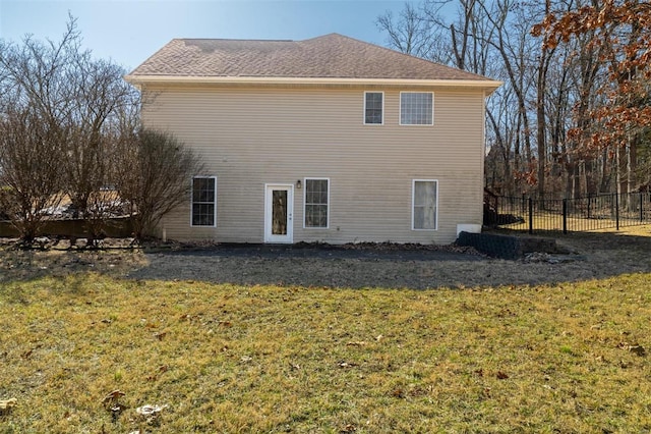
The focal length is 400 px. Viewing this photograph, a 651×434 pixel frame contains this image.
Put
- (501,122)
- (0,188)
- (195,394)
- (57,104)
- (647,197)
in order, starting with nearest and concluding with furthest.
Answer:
(195,394)
(0,188)
(57,104)
(647,197)
(501,122)

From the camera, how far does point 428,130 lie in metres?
12.1

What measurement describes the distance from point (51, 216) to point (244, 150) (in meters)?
5.50

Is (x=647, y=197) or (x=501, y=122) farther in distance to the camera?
(x=501, y=122)

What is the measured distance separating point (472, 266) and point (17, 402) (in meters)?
7.77

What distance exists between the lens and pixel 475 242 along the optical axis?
11039 millimetres

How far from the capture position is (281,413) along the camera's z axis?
8.86 feet

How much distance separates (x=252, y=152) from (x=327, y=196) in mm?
2650

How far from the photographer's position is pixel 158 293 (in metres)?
5.89

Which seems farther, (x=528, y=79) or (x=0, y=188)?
(x=528, y=79)

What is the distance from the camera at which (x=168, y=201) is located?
1140 cm

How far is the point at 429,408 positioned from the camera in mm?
2773

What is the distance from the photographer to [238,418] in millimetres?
2629

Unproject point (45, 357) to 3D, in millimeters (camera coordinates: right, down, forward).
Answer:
(-2512, 1254, 3557)

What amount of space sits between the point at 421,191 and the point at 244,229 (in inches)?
220

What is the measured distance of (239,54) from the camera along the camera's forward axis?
45.0ft

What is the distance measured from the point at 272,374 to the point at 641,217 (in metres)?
18.6

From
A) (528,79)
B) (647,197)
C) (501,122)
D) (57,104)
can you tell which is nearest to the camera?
(57,104)

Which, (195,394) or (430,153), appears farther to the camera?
(430,153)

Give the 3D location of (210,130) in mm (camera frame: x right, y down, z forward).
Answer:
(-3535, -2632, 12148)

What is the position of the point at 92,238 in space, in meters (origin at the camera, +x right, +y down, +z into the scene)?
(-6.05, 0.57, 10.29)

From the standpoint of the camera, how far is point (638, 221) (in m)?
16.3

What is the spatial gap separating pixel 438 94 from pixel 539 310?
332 inches
